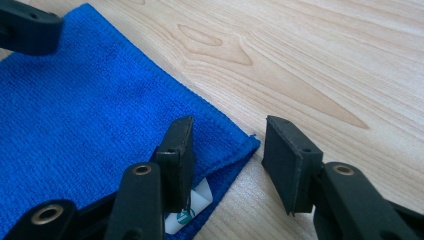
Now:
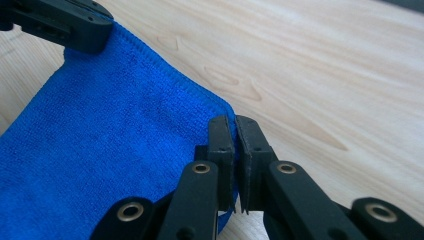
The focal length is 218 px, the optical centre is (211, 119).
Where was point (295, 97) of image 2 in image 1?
[297, 59]
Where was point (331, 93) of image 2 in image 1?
[345, 52]
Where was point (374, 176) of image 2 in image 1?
[406, 163]
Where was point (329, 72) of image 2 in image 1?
[342, 25]
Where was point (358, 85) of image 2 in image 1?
[382, 40]
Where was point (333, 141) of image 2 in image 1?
[349, 116]
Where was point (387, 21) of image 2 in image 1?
out of view
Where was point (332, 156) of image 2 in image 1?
[348, 137]
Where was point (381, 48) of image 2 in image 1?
out of view
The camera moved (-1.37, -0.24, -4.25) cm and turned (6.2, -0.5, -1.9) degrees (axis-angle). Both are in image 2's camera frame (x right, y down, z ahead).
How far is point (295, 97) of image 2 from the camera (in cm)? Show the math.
Match in image 1: (297, 59)
Lens distortion: small
With the camera's turn undone = (297, 59) rotated by (-6.2, 0.5, 1.9) degrees = (299, 86)
Disparity in y = 86 - 97 = -11 px
Pixels from centre = 86 - 119 = -33 px
Depth = (focal length * move down - pixels from centre * move ahead) / disparity = (218 * (-0.24) - (-33) * (-4.25)) / (-11) = (-52.32 - 140.25) / (-11) = -192.57 / (-11) = 17.5 cm
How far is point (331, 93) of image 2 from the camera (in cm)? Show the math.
Match in image 1: (345, 52)
Lens distortion: small
With the camera's turn undone = (345, 52) rotated by (-6.2, 0.5, 1.9) degrees = (346, 81)
Disparity in x = 346 - 331 = 15 px
Pixels from centre = 346 - 211 = 135 px
Depth = (focal length * move right - pixels from centre * move ahead) / disparity = (218 * (-1.37) - 135 * (-4.25)) / 15 = (-298.66 - (-573.75)) / 15 = 275.09 / 15 = 18.3 cm
